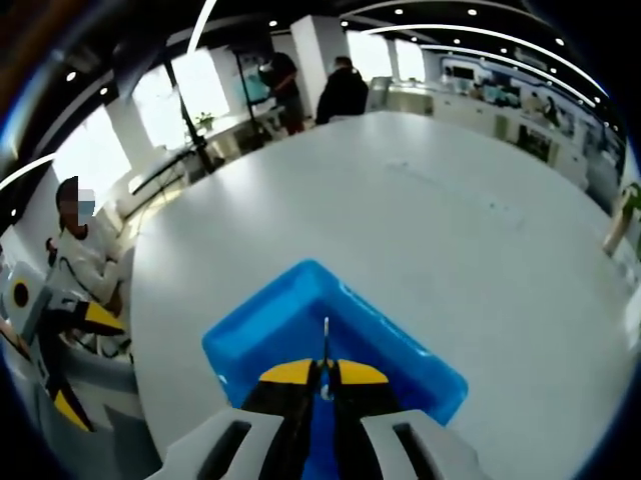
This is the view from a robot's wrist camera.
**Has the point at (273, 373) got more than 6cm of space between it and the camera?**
yes

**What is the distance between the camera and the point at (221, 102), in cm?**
277.7cm

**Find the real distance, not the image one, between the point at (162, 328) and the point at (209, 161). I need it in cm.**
79.4cm

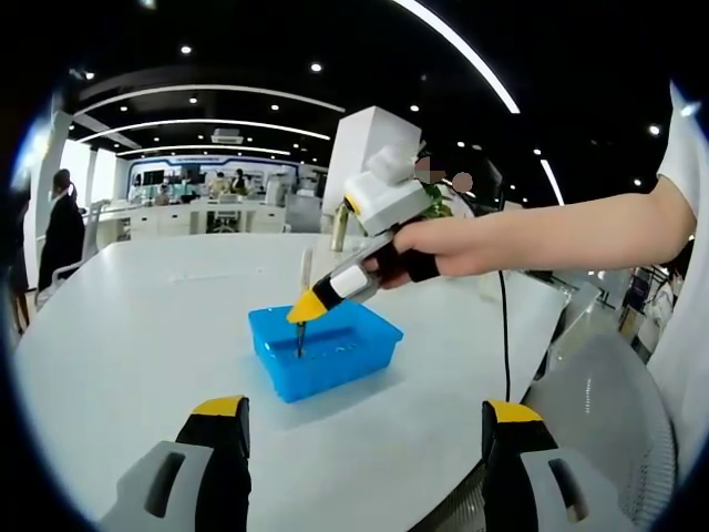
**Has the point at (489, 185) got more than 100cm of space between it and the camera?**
yes

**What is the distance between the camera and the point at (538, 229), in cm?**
16.3cm

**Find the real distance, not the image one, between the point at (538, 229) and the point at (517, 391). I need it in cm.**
25.5cm

